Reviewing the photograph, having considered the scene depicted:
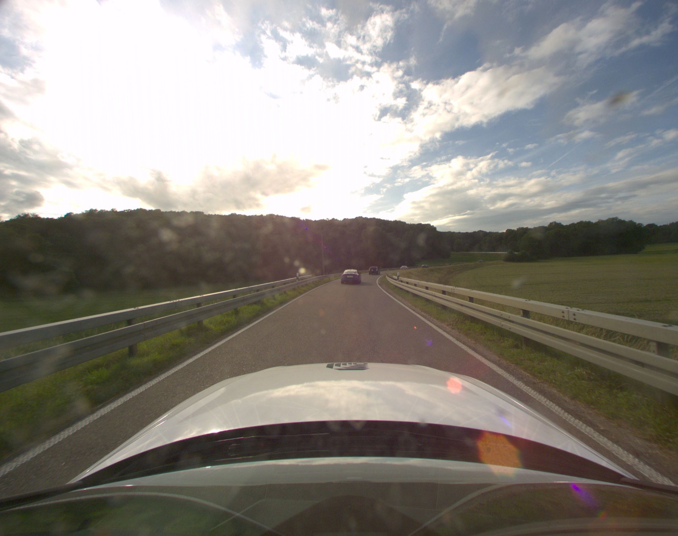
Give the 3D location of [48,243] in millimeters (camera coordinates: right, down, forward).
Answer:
(-90817, -7060, 77956)

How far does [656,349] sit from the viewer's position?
2.52 meters

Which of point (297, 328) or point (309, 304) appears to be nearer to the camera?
point (297, 328)

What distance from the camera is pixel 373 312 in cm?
925

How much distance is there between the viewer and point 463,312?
6.30 meters

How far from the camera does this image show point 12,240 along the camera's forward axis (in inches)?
2828

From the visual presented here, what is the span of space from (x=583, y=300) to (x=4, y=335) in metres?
71.2

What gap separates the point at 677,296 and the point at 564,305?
16.9 meters

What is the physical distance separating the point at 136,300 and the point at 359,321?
65.9 meters

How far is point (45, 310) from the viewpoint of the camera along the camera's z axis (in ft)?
146

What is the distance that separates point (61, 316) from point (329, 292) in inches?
1894

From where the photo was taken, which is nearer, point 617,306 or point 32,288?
point 617,306

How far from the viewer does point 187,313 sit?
6.49 meters

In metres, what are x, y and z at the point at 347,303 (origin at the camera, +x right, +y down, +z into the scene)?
(0.18, 1.67, 11.65)

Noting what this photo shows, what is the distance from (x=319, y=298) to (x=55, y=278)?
109335mm

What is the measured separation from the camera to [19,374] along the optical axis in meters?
2.65

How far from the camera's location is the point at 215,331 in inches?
259

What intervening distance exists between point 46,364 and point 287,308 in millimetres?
7591

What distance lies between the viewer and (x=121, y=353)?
385 cm

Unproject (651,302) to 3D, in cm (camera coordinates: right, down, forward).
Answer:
(3829, 447, 3158)

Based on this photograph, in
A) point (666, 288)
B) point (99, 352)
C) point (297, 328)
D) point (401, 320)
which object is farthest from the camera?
point (666, 288)

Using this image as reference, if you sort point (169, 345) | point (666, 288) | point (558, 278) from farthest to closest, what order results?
point (558, 278)
point (666, 288)
point (169, 345)

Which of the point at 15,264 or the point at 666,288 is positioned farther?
the point at 15,264
